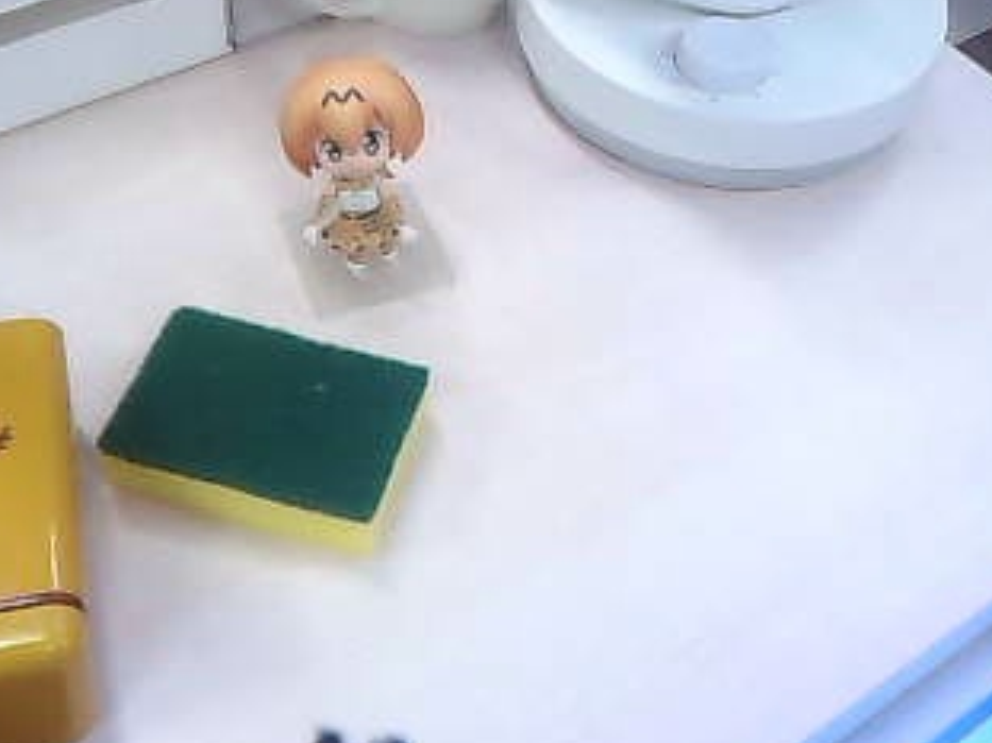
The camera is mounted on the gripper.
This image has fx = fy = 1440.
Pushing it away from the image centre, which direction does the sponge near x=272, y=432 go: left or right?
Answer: Left
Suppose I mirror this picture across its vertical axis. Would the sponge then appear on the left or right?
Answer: Right
